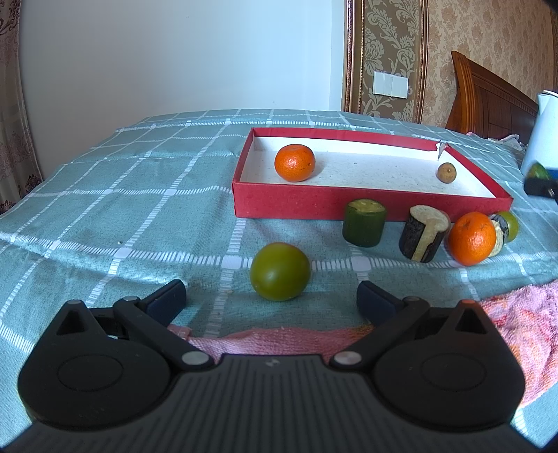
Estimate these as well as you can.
Of the spot at pixel <316, 56> and the spot at pixel <372, 222>, the camera is farther from the spot at pixel <316, 56>.
Comparing the spot at pixel <145, 115> and the spot at pixel <114, 218>, the more distant object is the spot at pixel <145, 115>.
Of the spot at pixel <273, 100> and the spot at pixel <204, 355>, the shallower in depth is the spot at pixel <204, 355>.
Judging by eye, the spot at pixel <115, 172> is 32 cm from the camera.
From the spot at pixel <114, 218> to the spot at pixel <204, 355> it is 21 cm.
